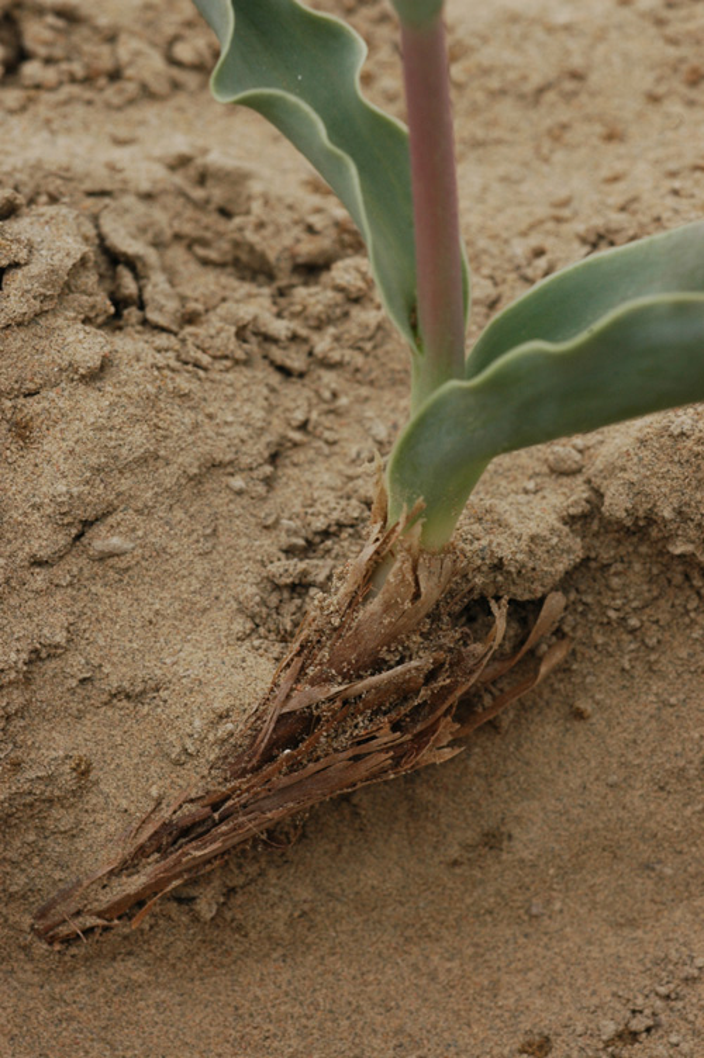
Input: Depth check: is the spot at pixel x=17, y=339 in front of the plant stem at pixel x=432, y=208 from the camera's point of view?
Output: no
Input: Estimate the distance from the camera to the spot at pixel x=4, y=714. Write numbers in words.
Output: twenty-seven centimetres
Input: Could you tell me how far apart the brown fibrous root at pixel x=325, y=725 and the plant stem at pixel x=432, y=208 really are? Write numbers in words.
Output: nine centimetres
Input: How much distance separates the camera from the brown fibrous root? Write numbers in words.
Output: twenty-six centimetres
